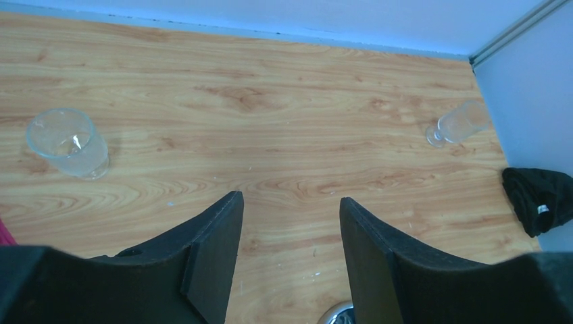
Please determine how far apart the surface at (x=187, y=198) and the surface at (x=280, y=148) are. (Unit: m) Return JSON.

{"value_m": 0.192}

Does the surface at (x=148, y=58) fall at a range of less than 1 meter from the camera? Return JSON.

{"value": true}

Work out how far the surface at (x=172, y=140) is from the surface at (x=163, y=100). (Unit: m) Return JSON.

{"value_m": 0.079}

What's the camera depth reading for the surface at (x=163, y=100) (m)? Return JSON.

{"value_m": 0.517}

